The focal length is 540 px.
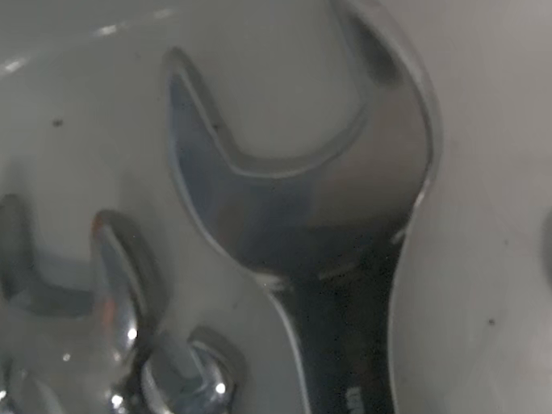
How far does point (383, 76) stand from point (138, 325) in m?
0.047

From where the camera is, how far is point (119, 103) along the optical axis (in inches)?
2.97

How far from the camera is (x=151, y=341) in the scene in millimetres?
85

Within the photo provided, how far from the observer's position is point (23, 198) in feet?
0.270

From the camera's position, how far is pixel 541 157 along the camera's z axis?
65 mm

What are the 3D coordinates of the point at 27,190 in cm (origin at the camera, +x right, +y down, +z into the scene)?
(-3.3, -0.2, 8.2)

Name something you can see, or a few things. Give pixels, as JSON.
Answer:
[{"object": "largest wrench", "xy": [312, 194]}]

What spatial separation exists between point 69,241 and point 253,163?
0.029 m

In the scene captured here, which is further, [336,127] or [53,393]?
[53,393]

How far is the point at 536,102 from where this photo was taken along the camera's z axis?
0.063 meters

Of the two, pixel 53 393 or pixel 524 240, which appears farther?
pixel 53 393

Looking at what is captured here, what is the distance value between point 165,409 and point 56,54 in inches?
1.92

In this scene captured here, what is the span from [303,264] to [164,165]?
0.072ft

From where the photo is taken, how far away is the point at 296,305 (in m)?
0.076

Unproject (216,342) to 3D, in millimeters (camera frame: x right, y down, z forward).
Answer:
(-8, 19, 83)

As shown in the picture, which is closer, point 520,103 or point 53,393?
point 520,103

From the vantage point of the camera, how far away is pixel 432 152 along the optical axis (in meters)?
0.067

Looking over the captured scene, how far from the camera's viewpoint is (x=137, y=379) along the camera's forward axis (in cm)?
8.7
